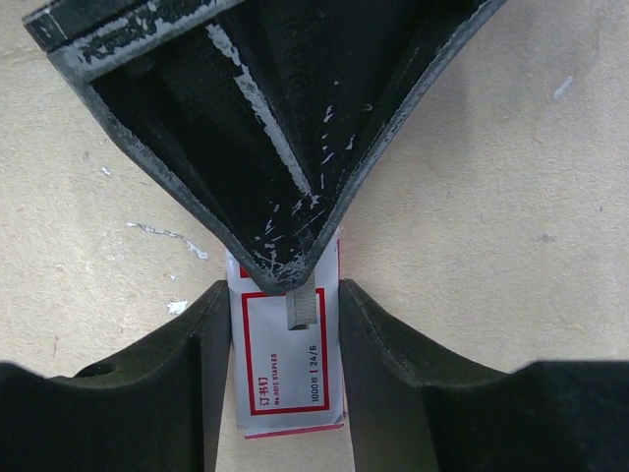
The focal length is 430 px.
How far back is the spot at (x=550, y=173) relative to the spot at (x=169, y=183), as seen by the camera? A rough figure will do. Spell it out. eight centimetres
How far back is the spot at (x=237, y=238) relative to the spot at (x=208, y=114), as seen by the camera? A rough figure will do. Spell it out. two centimetres
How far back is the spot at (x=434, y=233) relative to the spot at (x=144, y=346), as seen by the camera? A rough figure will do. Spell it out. seven centimetres
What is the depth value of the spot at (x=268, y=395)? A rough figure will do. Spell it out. fourteen centimetres
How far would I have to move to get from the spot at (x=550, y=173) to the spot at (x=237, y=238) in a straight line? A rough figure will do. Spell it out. twelve centimetres
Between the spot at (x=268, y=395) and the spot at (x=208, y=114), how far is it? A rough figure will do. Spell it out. ten centimetres
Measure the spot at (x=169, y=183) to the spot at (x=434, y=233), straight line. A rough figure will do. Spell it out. ten centimetres
